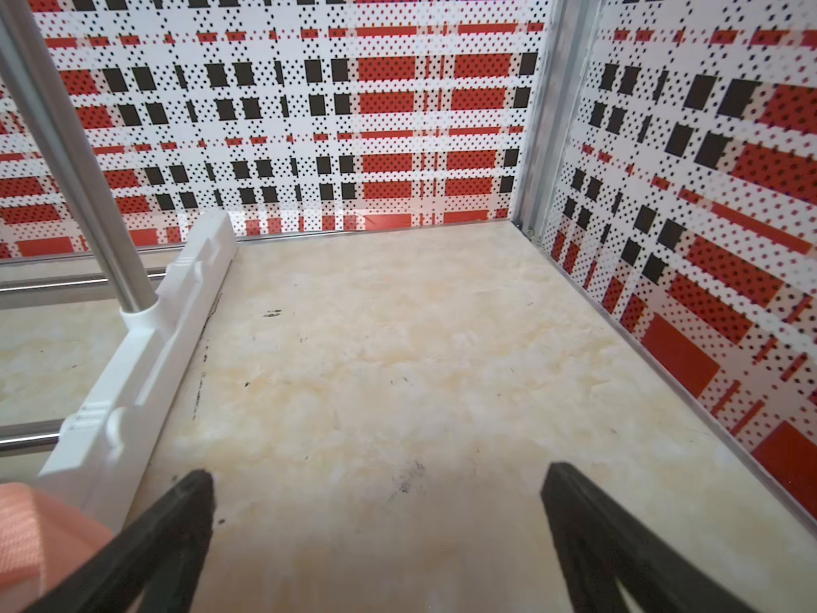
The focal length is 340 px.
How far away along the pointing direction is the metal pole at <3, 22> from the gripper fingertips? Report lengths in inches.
5.0 inches

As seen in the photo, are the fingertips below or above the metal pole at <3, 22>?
below

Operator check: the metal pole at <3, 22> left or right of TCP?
left

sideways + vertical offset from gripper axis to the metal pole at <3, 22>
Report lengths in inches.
6.7 inches left, 4.9 inches up

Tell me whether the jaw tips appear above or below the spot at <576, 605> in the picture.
above

